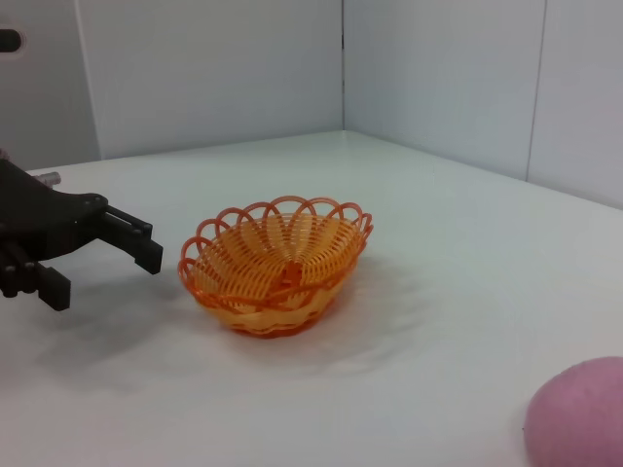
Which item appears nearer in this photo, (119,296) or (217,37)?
(119,296)

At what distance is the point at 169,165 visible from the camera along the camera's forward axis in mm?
794

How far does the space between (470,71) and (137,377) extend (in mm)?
559

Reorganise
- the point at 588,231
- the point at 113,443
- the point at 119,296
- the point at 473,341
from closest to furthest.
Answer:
1. the point at 113,443
2. the point at 473,341
3. the point at 119,296
4. the point at 588,231

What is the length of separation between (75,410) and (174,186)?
423 mm

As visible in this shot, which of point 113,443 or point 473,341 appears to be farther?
point 473,341

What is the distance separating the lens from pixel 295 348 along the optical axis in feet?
1.15

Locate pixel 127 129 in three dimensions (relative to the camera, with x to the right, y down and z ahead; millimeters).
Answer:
(-273, -150, 847)

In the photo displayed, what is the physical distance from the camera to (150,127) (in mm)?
861

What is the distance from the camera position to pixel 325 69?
960 millimetres

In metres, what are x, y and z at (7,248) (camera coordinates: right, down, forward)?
(-0.177, 0.008, 0.339)

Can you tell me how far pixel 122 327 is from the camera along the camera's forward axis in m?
0.38

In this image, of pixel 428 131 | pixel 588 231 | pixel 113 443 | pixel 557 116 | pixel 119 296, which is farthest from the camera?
pixel 428 131

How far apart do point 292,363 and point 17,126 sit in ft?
2.81

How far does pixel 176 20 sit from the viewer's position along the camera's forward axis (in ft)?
2.73

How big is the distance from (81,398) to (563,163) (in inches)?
20.45

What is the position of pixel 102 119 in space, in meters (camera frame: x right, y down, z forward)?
(-0.301, -0.162, 0.829)

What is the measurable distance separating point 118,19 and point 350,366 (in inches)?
25.91

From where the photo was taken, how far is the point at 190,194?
665 millimetres

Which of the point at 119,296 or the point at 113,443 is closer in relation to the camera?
the point at 113,443

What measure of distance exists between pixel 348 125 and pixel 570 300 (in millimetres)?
647

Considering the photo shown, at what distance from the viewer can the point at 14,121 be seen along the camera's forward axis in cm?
99.1

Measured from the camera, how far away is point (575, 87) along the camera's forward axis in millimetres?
593
